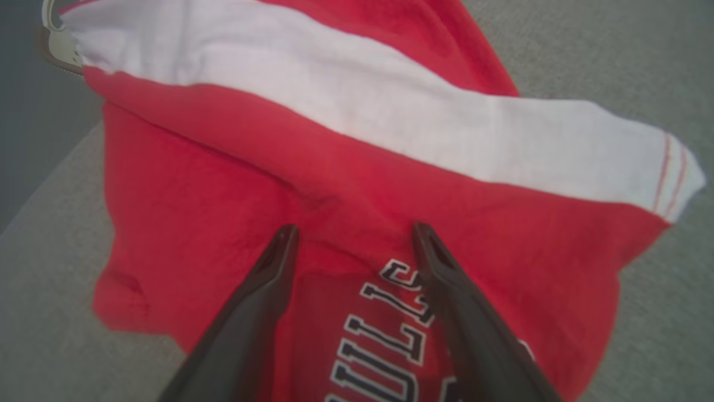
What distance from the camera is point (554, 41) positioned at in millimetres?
151

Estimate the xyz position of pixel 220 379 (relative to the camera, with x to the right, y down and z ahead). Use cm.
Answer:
(-2.2, 2.9, 4.4)

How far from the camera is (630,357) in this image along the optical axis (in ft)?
0.32

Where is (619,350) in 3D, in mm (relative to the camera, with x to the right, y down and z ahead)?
(99, 56, 99)

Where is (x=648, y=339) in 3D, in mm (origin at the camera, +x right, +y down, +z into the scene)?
(112, 53, 100)

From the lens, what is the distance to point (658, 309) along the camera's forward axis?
104mm

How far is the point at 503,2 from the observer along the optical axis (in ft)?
0.53

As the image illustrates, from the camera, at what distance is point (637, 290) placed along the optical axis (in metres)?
0.11

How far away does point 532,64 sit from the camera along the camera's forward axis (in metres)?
0.14

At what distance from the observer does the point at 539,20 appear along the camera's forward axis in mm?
157

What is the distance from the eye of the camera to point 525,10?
6.32 inches

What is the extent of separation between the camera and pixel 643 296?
0.11m
